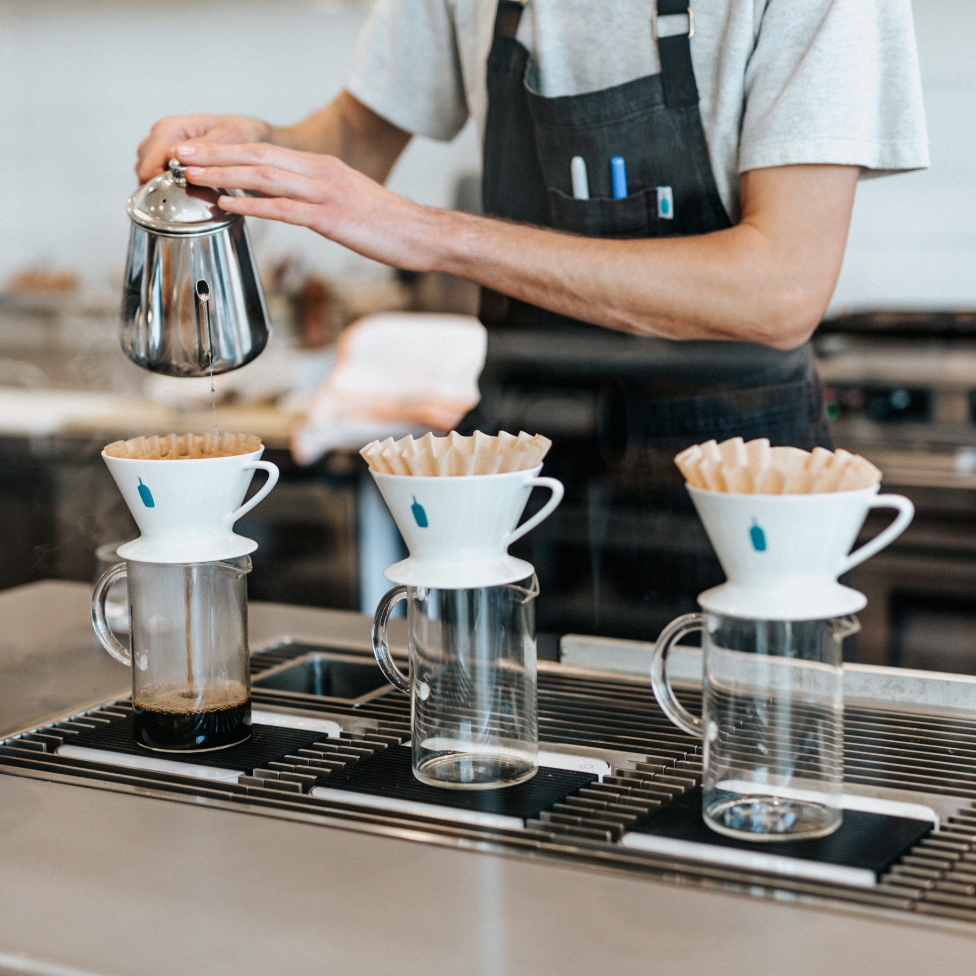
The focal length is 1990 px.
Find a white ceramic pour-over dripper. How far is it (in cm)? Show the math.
Location: (791, 550)
Endpoints: (719, 561), (907, 526)
Size in pixels = √((907 − 719)² + (561 − 526)²) = 191 px
Real size ≈ 11.1 cm
Depth = focal length × real size ÷ size in pixels = 1990 × 11.1 ÷ 191 = 115.6 cm
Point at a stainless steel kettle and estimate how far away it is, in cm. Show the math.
Location: (190, 282)
Endpoints: (170, 161), (205, 374)
Size in pixels = √((205 − 170)² + (374 − 161)²) = 216 px
Real size ≈ 17.6 cm
Depth = focal length × real size ÷ size in pixels = 1990 × 17.6 ÷ 216 = 162.1 cm
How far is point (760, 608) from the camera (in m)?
1.16
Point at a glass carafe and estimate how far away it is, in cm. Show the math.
Location: (764, 722)
Endpoints: (745, 621), (788, 839)
Size in pixels = √((788 − 745)² + (839 − 621)²) = 222 px
Real size ≈ 13.3 cm
Depth = focal length × real size ÷ size in pixels = 1990 × 13.3 ÷ 222 = 119.2 cm
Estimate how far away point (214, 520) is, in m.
1.35
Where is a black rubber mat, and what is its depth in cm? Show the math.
Location: (834, 848)
Endpoints: (629, 828), (916, 842)
Size in pixels = √((916 − 629)² + (842 − 828)²) = 287 px
Real size ≈ 17.0 cm
Depth = focal length × real size ÷ size in pixels = 1990 × 17.0 ÷ 287 = 117.9 cm
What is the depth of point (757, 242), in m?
1.70
